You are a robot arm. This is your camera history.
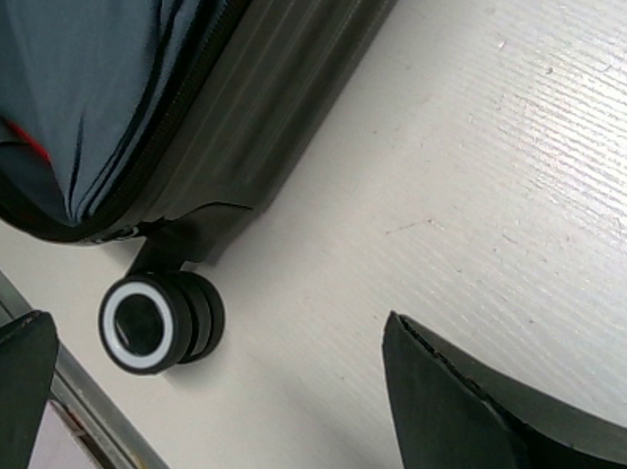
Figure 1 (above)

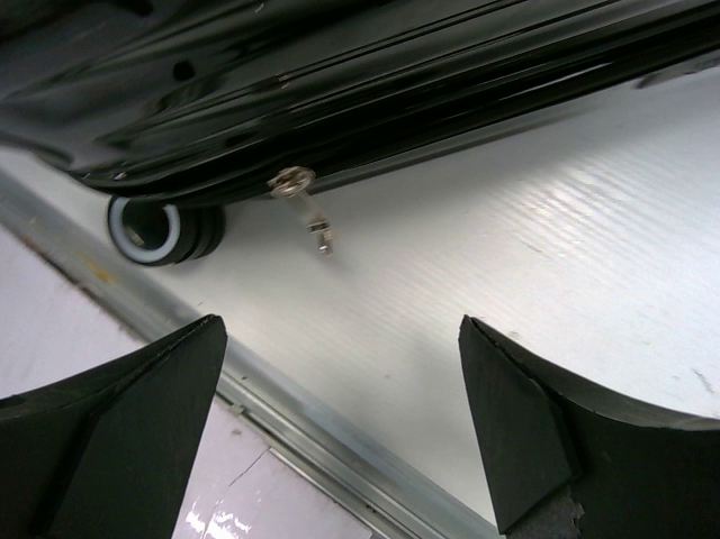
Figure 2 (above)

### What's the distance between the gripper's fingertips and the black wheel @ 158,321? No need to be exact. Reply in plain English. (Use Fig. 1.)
I'd put it at 18 centimetres.

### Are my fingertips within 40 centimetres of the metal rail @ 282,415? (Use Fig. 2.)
yep

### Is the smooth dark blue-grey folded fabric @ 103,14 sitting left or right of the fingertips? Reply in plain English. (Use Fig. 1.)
The answer is left.

